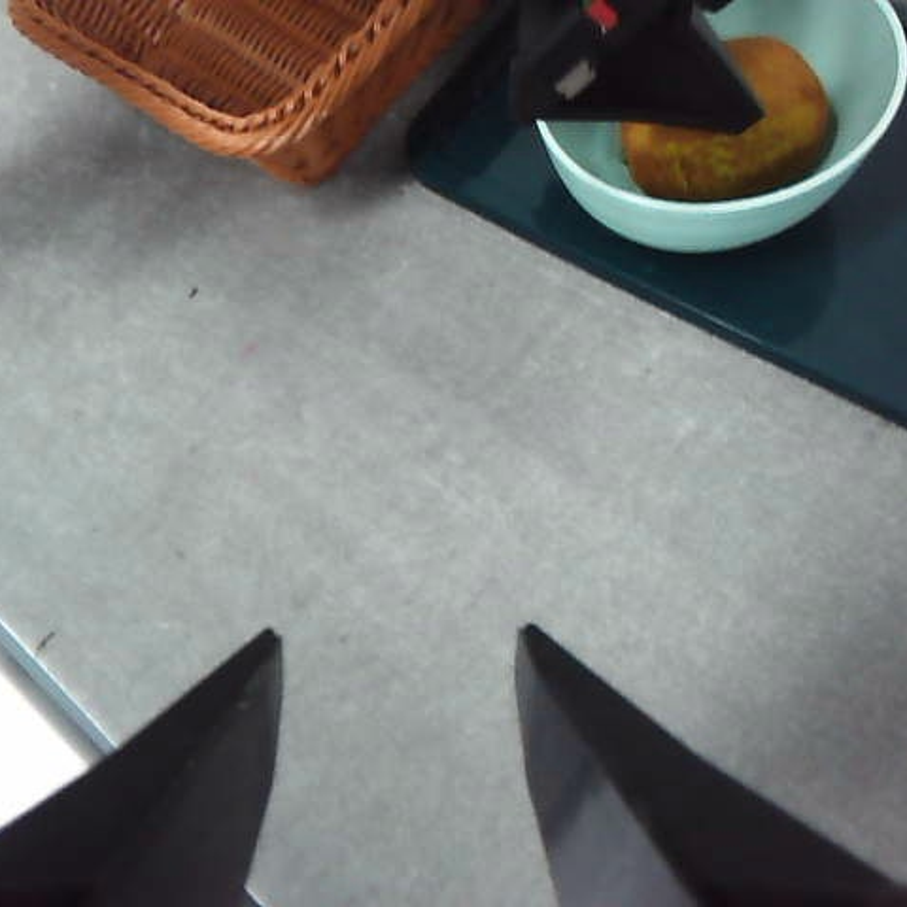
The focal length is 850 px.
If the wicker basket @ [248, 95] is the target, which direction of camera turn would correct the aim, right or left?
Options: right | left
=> left
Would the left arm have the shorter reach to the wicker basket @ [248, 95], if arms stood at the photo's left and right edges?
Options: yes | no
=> yes
